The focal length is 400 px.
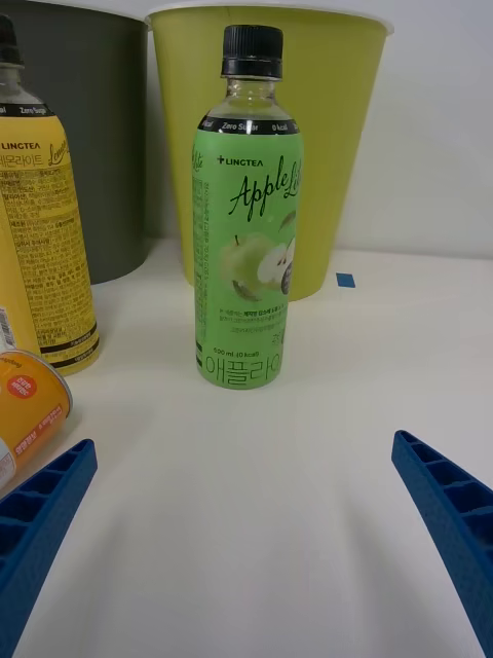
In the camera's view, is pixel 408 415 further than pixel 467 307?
No

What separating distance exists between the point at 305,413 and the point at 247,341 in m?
0.061

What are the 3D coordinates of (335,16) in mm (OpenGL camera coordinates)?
(60, 207, -264)

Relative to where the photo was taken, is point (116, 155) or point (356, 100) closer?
point (356, 100)

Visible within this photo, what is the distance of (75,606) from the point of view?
161 millimetres

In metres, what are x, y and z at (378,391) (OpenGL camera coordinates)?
(0.095, -0.044, -0.288)

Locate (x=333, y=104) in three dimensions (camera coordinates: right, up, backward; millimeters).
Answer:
(67, 171, -304)

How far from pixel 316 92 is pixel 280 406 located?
9.00 inches

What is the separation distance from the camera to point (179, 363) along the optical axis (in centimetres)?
30.4

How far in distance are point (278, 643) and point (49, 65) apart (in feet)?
1.235

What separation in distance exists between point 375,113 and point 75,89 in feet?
1.053

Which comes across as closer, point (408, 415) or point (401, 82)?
point (408, 415)

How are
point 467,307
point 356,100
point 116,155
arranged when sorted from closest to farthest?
point 356,100, point 116,155, point 467,307

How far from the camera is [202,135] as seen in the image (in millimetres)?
207

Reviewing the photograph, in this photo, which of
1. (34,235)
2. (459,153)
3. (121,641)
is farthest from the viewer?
(459,153)

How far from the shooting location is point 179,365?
30.2 cm

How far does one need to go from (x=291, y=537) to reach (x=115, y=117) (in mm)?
350

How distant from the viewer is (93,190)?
1.189 ft

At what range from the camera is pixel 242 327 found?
25.1 centimetres

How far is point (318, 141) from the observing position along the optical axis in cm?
31.7

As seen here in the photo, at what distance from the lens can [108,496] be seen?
204mm

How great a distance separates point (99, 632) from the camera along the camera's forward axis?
6.03 inches

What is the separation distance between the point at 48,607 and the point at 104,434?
9.3 cm
